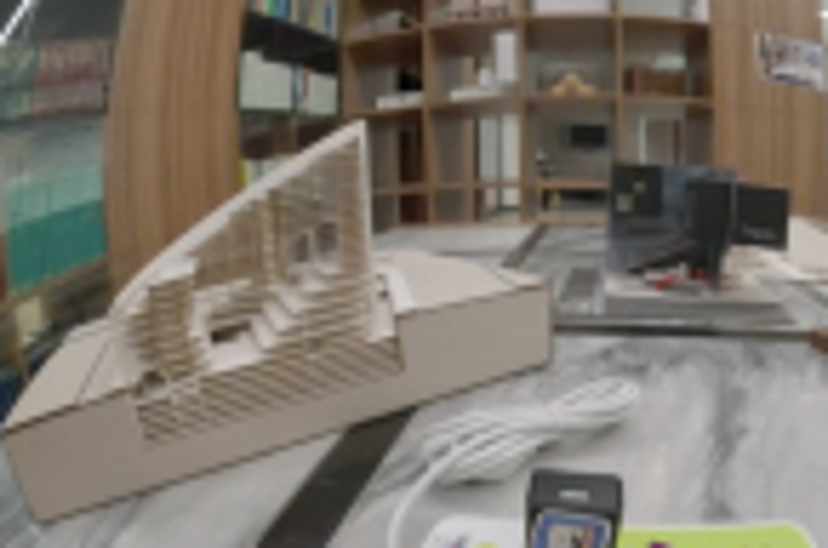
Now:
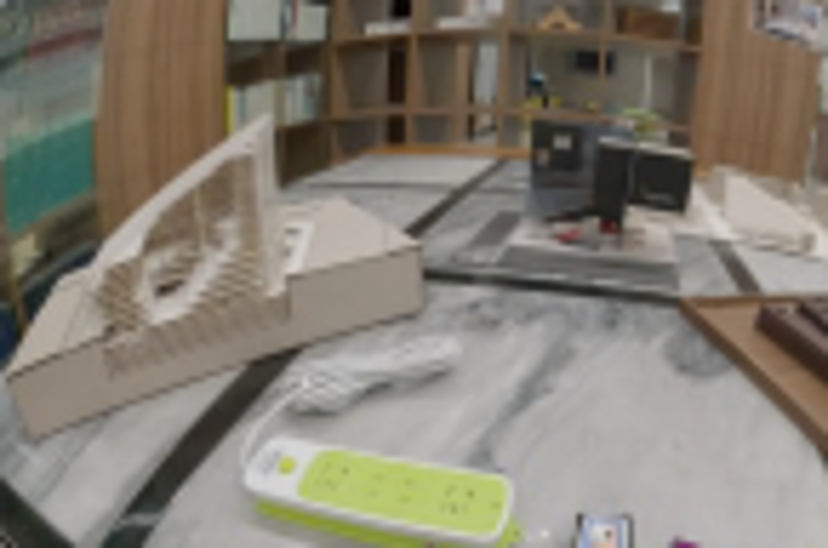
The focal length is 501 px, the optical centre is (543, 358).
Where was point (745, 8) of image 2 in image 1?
[750, 56]
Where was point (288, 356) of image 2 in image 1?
[400, 419]
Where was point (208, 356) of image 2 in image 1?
[290, 419]
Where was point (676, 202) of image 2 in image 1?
[777, 237]
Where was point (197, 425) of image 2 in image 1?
[286, 511]
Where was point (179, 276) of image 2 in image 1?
[241, 319]
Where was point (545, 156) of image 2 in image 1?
[626, 201]
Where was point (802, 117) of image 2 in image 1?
[816, 162]
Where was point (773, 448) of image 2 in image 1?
out of view
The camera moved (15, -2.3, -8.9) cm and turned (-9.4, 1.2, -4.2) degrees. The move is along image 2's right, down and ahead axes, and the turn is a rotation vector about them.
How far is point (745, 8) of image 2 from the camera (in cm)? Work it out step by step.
In image 1: (750, 56)
Lens distortion: too large to triangulate
Depth by eye ≈ 208.7 cm
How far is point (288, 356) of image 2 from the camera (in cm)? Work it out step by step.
In image 1: (400, 419)
Lens distortion: too large to triangulate
Depth by eye ≈ 50.3 cm
